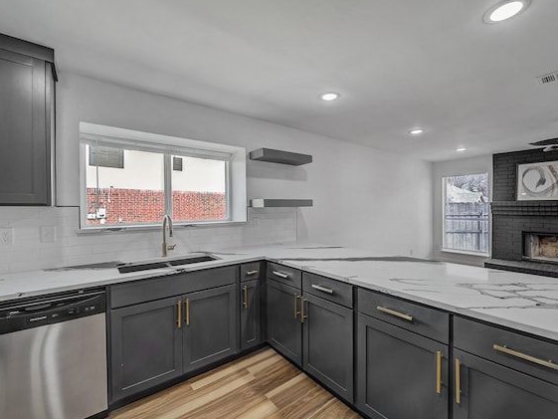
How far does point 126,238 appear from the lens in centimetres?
256

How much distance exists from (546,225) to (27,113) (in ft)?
23.5

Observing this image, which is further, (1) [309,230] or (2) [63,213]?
(1) [309,230]

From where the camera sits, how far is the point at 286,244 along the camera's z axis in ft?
11.4

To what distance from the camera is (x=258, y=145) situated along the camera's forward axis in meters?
3.46

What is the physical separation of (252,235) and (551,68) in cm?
304

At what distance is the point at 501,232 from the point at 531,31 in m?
5.04

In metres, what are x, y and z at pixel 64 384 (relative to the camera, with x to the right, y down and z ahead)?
(-1.27, 1.04, 1.75)

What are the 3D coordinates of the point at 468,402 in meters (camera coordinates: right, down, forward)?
(0.86, 0.87, 1.24)

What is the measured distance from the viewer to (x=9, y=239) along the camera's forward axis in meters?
2.07

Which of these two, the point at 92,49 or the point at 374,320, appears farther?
the point at 92,49

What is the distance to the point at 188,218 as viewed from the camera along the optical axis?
3.11 m

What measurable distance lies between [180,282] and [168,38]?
5.48 feet

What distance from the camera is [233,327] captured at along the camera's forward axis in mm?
2478

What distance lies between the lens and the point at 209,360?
2350 millimetres

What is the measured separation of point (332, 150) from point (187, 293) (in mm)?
3055

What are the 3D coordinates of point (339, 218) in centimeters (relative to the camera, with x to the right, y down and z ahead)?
(97, 14, 448)

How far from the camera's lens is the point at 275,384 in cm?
221

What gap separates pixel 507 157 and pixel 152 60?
6.27 metres

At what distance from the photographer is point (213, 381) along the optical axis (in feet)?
7.48

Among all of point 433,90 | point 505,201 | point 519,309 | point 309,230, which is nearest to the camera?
point 519,309

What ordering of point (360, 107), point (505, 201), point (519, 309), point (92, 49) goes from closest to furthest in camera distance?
1. point (519, 309)
2. point (92, 49)
3. point (360, 107)
4. point (505, 201)

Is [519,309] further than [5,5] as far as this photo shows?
No
